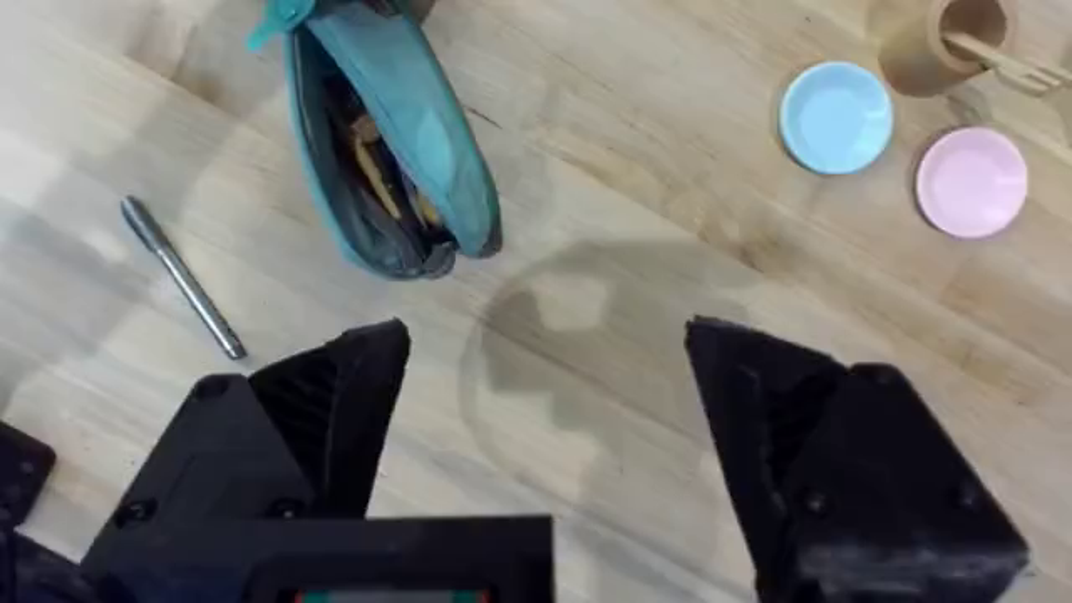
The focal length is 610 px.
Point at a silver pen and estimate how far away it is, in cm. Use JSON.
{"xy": [146, 228], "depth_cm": 44.7}
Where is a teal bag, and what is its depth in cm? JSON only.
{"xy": [362, 66], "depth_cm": 37.4}
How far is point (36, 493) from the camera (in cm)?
46.3
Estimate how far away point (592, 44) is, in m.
0.447
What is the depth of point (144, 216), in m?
0.450
